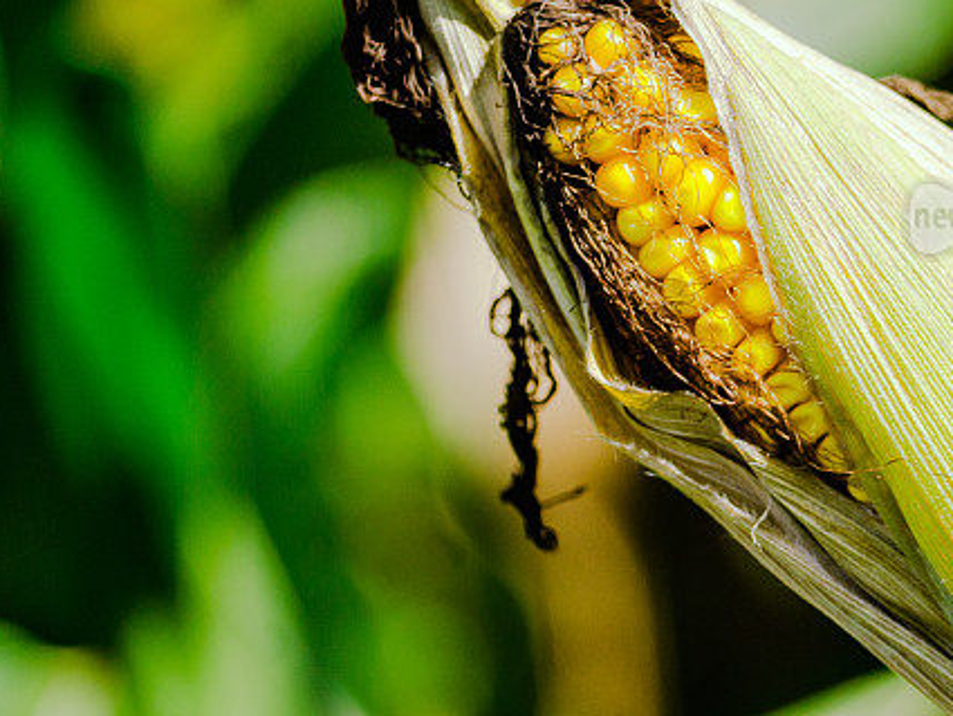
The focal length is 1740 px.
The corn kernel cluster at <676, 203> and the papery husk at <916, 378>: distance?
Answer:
approx. 4.3 cm
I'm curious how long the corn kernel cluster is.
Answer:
approx. 8.1 cm
